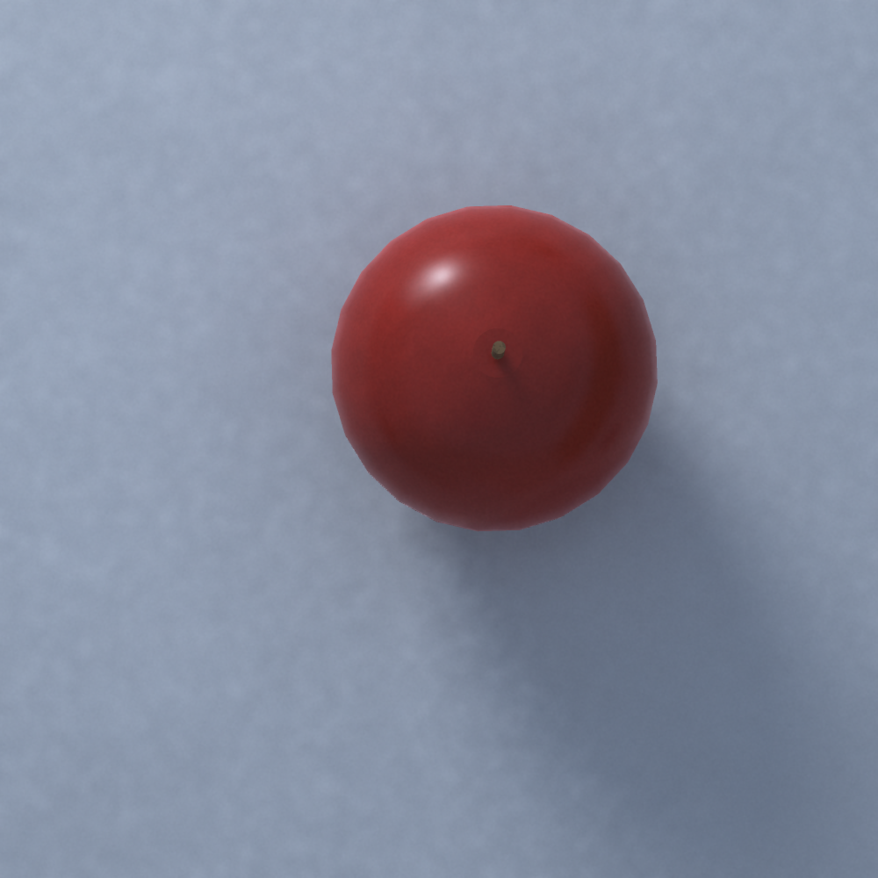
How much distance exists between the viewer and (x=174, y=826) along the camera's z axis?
55.2cm

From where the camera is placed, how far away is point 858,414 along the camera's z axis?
559 mm

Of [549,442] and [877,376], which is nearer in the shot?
[549,442]

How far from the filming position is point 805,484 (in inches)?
21.97

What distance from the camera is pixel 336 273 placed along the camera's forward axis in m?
0.561

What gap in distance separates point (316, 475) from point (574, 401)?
3.15 inches

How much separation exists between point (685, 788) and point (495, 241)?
0.131 metres

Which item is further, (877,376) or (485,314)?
(877,376)

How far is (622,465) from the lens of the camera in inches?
20.54

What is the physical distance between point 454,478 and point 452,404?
1.6cm

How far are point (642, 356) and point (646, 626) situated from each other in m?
0.072

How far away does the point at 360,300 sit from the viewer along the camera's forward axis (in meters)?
0.514

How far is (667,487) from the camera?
0.558 m

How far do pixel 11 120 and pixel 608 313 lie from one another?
148 mm

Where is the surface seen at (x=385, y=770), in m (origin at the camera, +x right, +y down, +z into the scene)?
(-0.012, 0.072, 0.553)

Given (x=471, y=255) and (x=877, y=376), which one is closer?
(x=471, y=255)

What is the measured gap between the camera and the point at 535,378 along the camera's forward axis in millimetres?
498

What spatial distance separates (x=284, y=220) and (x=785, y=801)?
16.8 cm

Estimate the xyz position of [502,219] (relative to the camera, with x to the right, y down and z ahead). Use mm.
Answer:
(13, -44, 513)

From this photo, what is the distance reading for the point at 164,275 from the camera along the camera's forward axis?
56.1cm

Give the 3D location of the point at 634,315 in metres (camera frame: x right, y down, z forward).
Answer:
(0.039, -0.025, 0.513)
